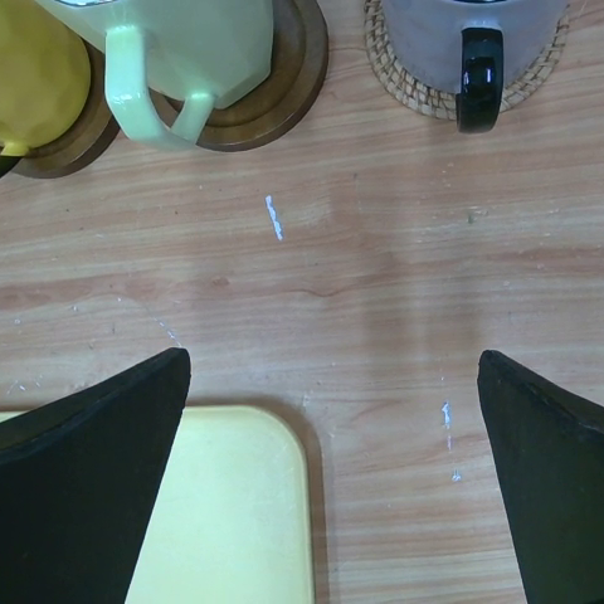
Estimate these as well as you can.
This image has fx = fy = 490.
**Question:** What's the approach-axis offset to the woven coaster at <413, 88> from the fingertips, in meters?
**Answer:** The woven coaster at <413, 88> is 0.173 meters ahead.

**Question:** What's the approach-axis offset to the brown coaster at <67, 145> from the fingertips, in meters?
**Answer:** The brown coaster at <67, 145> is 0.169 meters ahead.

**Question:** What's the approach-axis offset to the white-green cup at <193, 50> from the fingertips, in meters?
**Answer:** The white-green cup at <193, 50> is 0.124 meters ahead.

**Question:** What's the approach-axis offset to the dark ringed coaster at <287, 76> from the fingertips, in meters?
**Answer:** The dark ringed coaster at <287, 76> is 0.183 meters ahead.

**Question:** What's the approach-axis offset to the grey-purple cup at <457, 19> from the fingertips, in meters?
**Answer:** The grey-purple cup at <457, 19> is 0.114 meters ahead.

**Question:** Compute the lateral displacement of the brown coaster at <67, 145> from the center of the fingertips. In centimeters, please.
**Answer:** Maybe 16.0 centimeters to the left.

